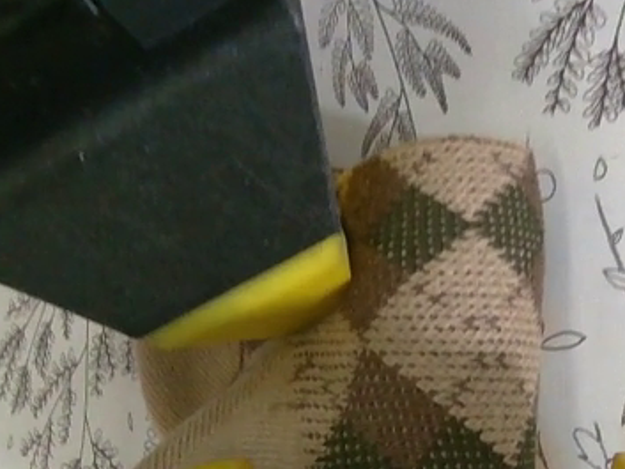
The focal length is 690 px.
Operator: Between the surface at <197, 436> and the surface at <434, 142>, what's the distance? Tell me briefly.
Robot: The surface at <434, 142> lies at a distance from the surface at <197, 436> of about 6.4 cm.
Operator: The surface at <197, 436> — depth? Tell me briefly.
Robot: The camera is separated from the surface at <197, 436> by 11.8 cm.
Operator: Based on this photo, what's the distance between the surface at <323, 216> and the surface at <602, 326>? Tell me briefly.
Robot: A string stretched from the surface at <323, 216> to the surface at <602, 326> would measure 5.9 cm.
